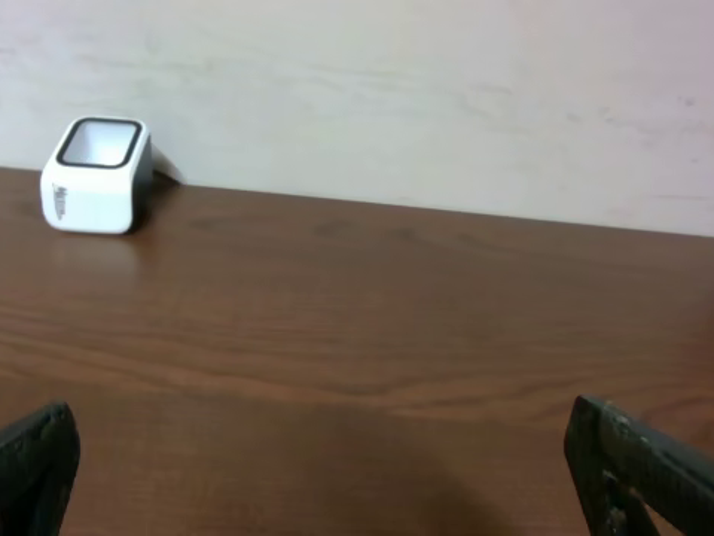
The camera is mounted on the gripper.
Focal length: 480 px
Of pixel (142, 206) and pixel (269, 380), the camera is farther from pixel (142, 206).
The Euclidean distance from pixel (142, 206) to pixel (601, 359) measures 45.5 cm.
The photo places pixel (485, 496) at a depth of 27.8 cm.
Between pixel (316, 87) and pixel (95, 359), the one lying at greater depth is pixel (316, 87).
A straight line from pixel (95, 359) to pixel (121, 206) would be 18.0 cm long.
The distance of pixel (316, 87) from pixel (485, 496) is about 43.6 cm.
The camera is separated from pixel (121, 206) by 44.4 cm.
